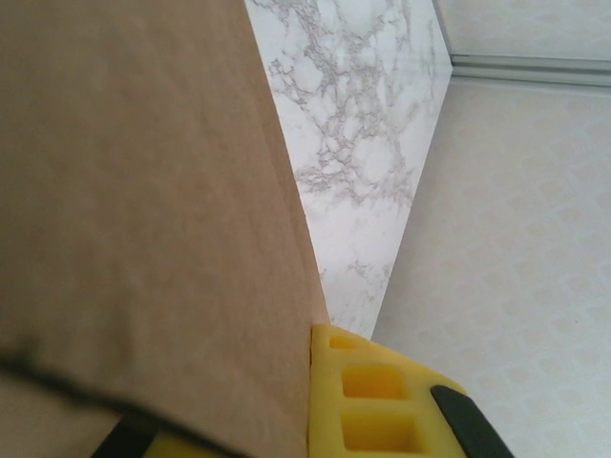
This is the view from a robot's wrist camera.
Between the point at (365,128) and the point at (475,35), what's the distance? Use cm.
Estimated: 33.1 cm.

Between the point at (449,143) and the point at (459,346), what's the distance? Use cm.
Estimated: 35.1 cm.

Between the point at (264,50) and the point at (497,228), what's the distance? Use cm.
Estimated: 52.2 cm.

